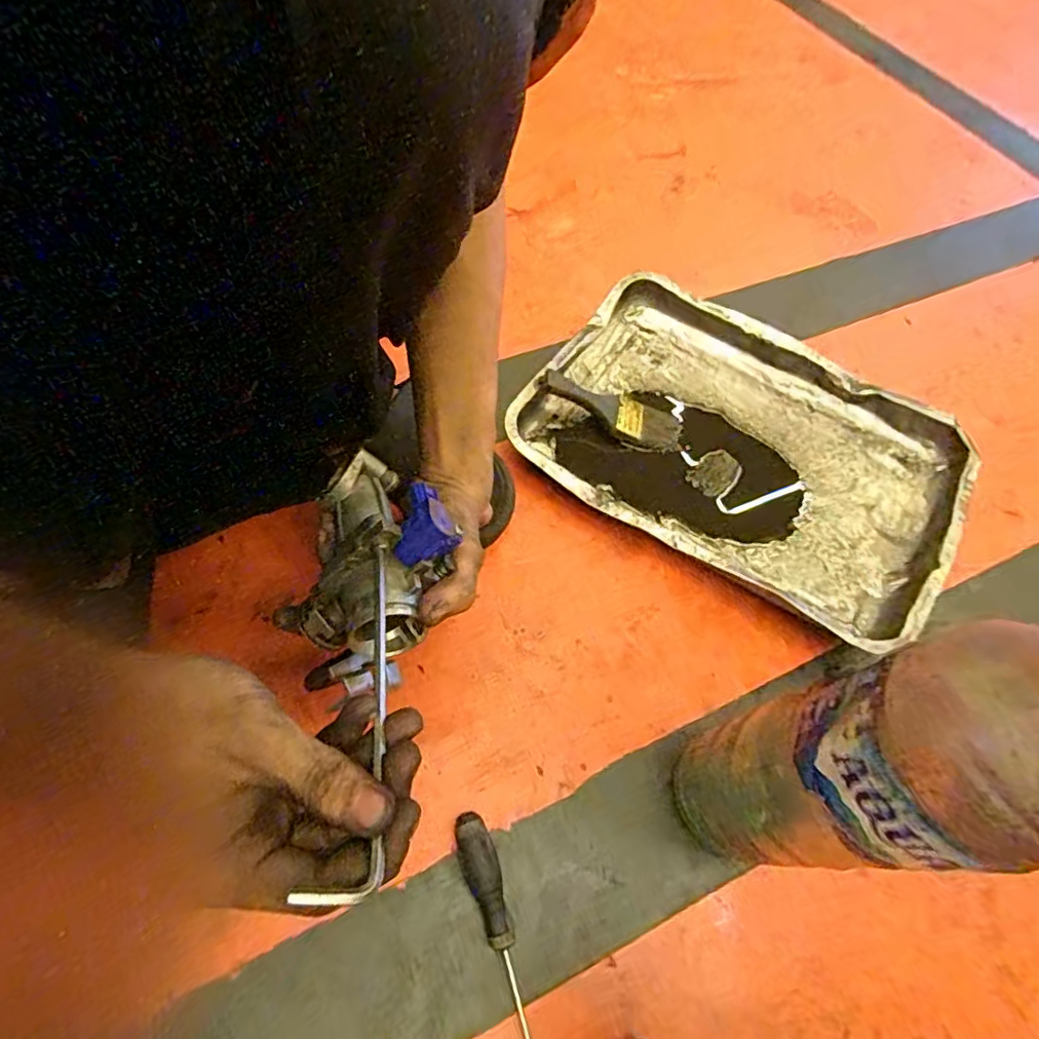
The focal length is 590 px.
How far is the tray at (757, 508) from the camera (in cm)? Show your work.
Opposite edges: (551, 359), (950, 570)
True size ≈ 44.3 cm
Size in the image = √((950 − 551)² + (570 − 359)²) = 451 px
Distance from the camera = focal length × true size / size in the image = 590 × 44.3 / 451 = 58.0 cm
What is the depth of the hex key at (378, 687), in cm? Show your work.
Opposite edges: (385, 551), (293, 907)
True size ≈ 15.9 cm
Size in the image = √((385 − 293)² + (907 − 551)²) = 368 px
Distance from the camera = focal length × true size / size in the image = 590 × 15.9 / 368 = 25.5 cm
